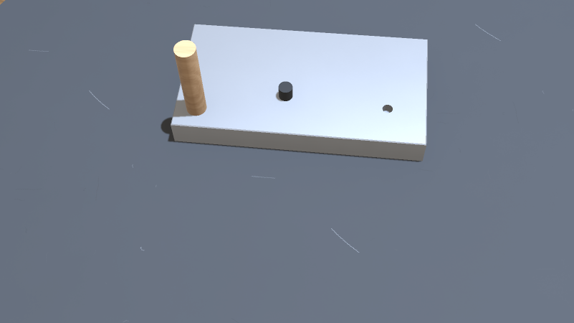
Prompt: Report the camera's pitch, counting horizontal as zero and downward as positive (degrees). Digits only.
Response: 57

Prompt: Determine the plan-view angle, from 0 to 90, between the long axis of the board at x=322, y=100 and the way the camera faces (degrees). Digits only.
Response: 82

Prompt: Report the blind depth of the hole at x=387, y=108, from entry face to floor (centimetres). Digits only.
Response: 0.6

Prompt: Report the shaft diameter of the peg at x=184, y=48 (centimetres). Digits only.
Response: 1.1

